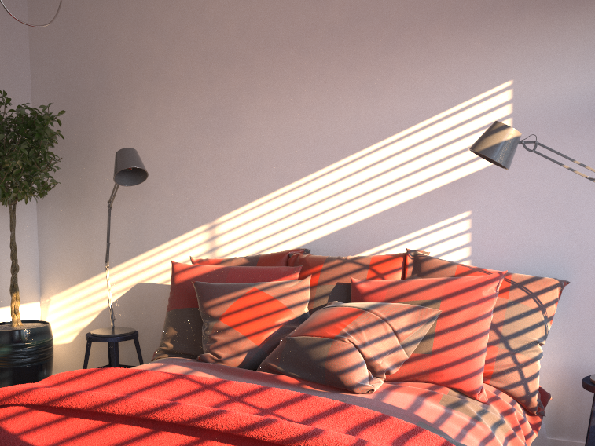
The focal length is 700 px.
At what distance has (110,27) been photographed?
4650mm

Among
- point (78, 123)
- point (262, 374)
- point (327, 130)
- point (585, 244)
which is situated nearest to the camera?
point (262, 374)

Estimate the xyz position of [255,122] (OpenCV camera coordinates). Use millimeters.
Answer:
(-250, -595, 4197)

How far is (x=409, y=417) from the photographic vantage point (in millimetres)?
2467

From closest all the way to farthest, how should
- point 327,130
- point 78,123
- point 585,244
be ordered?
point 585,244
point 327,130
point 78,123

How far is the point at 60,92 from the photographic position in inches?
191

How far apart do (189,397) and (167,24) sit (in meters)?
2.82

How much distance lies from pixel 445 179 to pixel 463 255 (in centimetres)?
41

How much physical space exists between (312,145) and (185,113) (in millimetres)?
903

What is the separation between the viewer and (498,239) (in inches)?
142

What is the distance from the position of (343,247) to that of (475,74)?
1.15 m

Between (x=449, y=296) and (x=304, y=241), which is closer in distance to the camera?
(x=449, y=296)

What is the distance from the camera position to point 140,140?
4568mm

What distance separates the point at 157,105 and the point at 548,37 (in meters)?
2.33

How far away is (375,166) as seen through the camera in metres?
3.89

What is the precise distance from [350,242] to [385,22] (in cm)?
120

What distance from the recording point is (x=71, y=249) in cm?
485

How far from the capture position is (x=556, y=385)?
3.50m

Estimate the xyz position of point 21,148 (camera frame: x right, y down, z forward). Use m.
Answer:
(-1.60, -0.43, 4.00)

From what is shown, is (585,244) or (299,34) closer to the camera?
(585,244)

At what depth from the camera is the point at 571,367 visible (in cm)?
347

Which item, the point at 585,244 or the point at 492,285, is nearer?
the point at 492,285

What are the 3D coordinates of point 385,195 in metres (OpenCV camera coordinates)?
(0.48, -0.15, 3.86)
